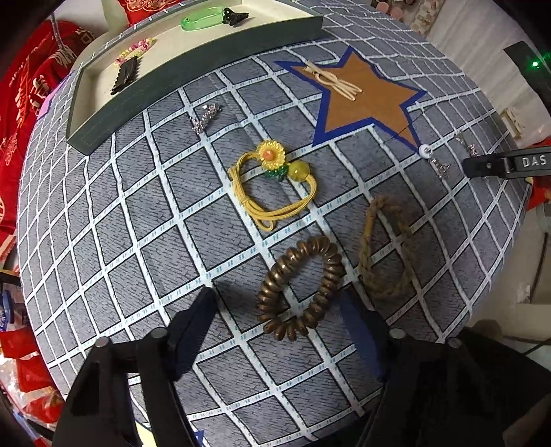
What's the depth to the small sparkly clip near (204, 116)? Don't use digits.
=> Fourteen centimetres
At what distance from the camera does the spot at pixel (459, 264) appear? Don't use digits.
=> Twelve centimetres
What is the true 3D distance from the small sparkly clip near (204, 116) to the checked tablecloth near (137, 206)? Don't use digits.
=> Nine centimetres
what depth is the checked tablecloth near (137, 206) at
Don't use digits.
=> Thirteen centimetres
In this picture, how far from the camera is the spot at pixel (360, 134)? Don't use digits.
=> Fourteen centimetres
Please report the distance between the lens and the spot at pixel (177, 184). Don't use digits.
=> Thirteen centimetres
the depth at the spot at pixel (382, 120)? Don't use digits.
=> Fourteen centimetres
